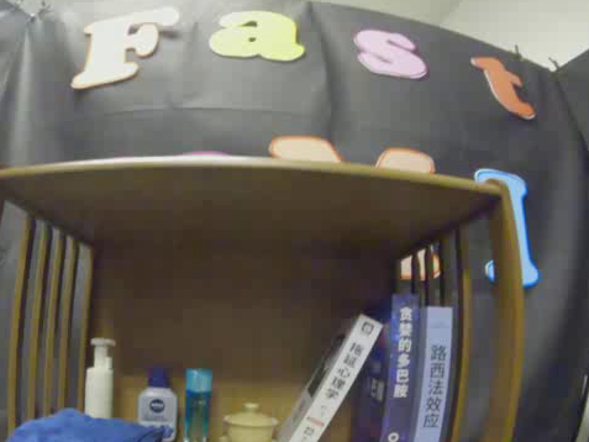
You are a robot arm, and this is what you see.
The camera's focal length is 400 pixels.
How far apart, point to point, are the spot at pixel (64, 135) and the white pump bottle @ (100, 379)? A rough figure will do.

63 cm

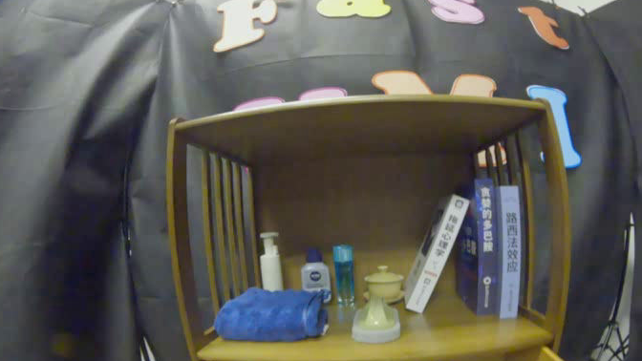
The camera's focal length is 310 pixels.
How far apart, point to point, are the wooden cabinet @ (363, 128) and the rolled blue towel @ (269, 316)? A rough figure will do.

37 cm

